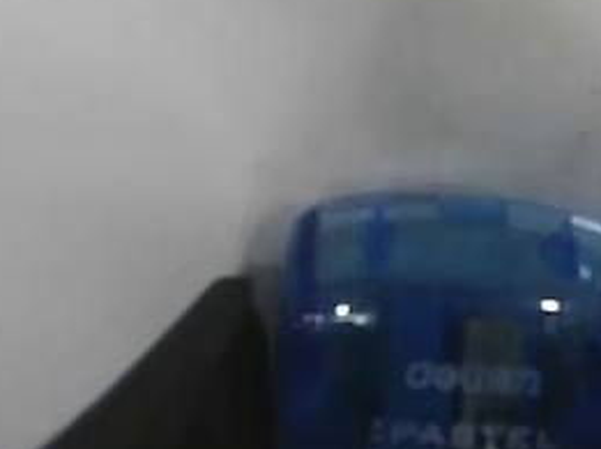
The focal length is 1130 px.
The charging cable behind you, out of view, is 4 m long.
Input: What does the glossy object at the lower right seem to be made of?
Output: It seems to be made of translucent plastic.
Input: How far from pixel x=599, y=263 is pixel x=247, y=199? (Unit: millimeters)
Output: 38 millimetres.
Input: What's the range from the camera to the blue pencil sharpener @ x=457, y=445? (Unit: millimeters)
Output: 109 millimetres.
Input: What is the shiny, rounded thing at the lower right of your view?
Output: It's a see-through blue item with lettering on it, possibly a pencil sharpener.
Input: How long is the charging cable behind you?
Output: The charging cable is 4 m long.
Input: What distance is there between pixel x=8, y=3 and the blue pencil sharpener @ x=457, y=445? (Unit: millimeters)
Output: 64 millimetres.
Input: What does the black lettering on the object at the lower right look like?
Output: The lettering isn't black; it's pale and blurry, in two lines.
